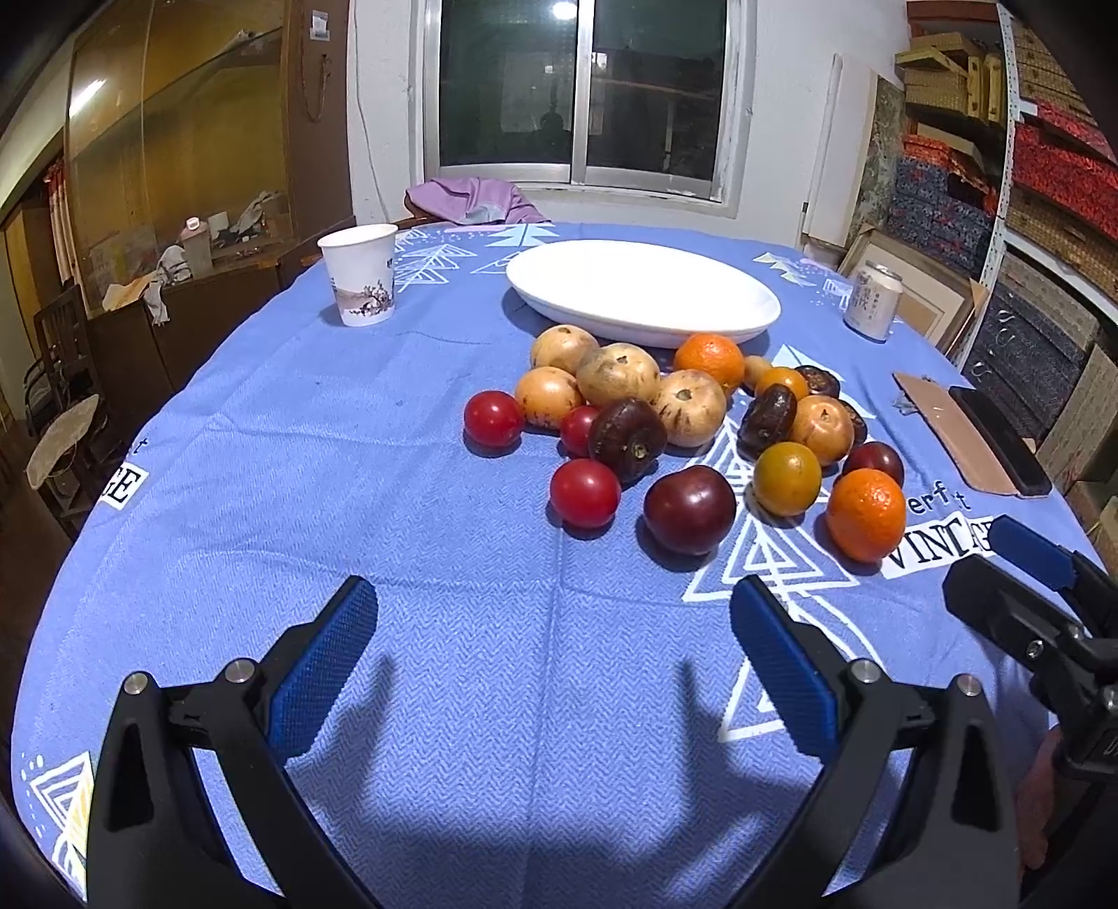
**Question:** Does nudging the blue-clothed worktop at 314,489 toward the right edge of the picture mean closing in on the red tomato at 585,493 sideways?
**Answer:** Yes.

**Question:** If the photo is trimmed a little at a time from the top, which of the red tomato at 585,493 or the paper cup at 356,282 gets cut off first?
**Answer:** The paper cup.

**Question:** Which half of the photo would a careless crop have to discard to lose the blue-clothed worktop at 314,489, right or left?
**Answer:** Left.

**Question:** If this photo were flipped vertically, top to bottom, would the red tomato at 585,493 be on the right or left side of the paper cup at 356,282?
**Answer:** Right.

